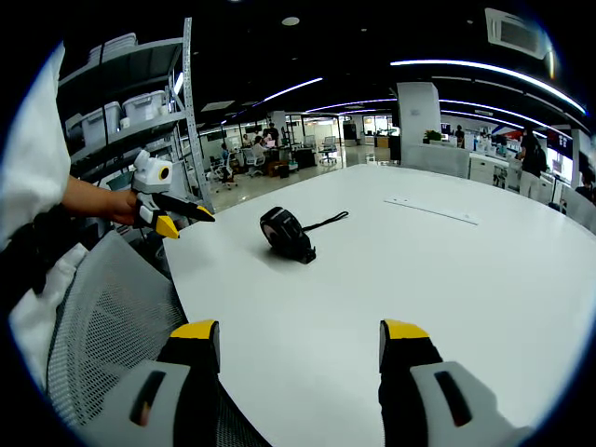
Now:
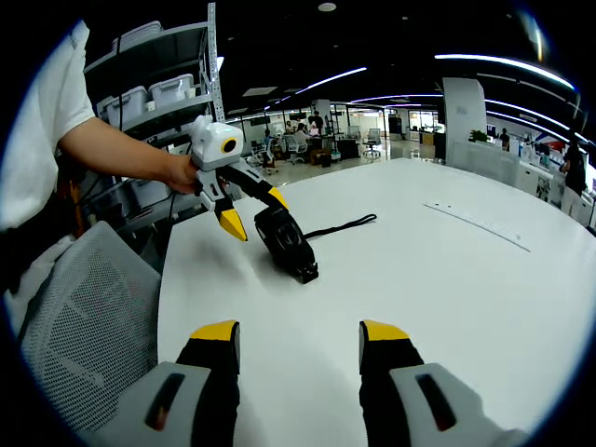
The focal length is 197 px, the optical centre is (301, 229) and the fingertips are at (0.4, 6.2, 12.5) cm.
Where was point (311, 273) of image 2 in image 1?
[312, 255]
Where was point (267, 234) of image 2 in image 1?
[275, 227]
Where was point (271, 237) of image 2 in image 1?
[279, 230]
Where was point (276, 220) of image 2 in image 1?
[282, 217]
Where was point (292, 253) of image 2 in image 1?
[297, 240]
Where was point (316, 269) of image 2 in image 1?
[314, 252]
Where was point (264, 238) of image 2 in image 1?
[270, 233]
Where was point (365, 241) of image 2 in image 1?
[343, 232]
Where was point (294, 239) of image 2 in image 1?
[298, 230]
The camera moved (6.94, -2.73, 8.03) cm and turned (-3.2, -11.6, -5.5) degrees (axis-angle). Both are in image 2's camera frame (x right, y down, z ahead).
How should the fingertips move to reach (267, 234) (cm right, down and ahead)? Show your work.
In image 1: (275, 227)
Lens distortion: small
Without the rotation = (275, 227) rotated by (3.2, 11.6, 5.5) degrees = (316, 215)
Parallax in x = 316 - 267 = 49 px
Pixels from centre = 316 - 301 = 15 px
Depth = (focal length * move right - pixels from centre * move ahead) / parallax = (197 * 6.94 - 15 * 8.03) / 49 = (1367.18 - 120.45) / 49 = 1246.73 / 49 = 25.4 cm
Right of the camera = (x - centre x) * depth / focal length = (267 - 301) * 25.4 / 197 = -4.4 cm
Down from the camera = (y - centre y) * depth / focal length = (234 - 229) * 25.4 / 197 = 0.6 cm
From the fingertips = (right, down, depth) - fingertips = (-4.4, 0.6, 25.4) - (0.4, 6.2, 12.5) = (-4.8, -5.6, 12.9) cm
Would the fingertips close on that exact spot? no
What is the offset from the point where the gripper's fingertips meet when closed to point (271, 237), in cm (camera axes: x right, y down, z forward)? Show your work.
In image 1: (279, 230)
Lens distortion: small
Without the rotation = (279, 230) rotated by (3.2, 11.6, 5.5) degrees = (320, 219)
Parallax in x = 320 - 271 = 49 px
Pixels from centre = 320 - 301 = 19 px
Depth = (focal length * move right - pixels from centre * move ahead) / parallax = (197 * 6.94 - 19 * 8.03) / 49 = (1367.18 - 152.57) / 49 = 1214.61 / 49 = 24.8 cm
Right of the camera = (x - centre x) * depth / focal length = (271 - 301) * 24.8 / 197 = -3.8 cm
Down from the camera = (y - centre y) * depth / focal length = (237 - 229) * 24.8 / 197 = 1.0 cm
From the fingertips = (right, down, depth) - fingertips = (-3.8, 1.0, 24.8) - (0.4, 6.2, 12.5) = (-4.2, -5.2, 12.3) cm
Would the fingertips close on that exact spot? no
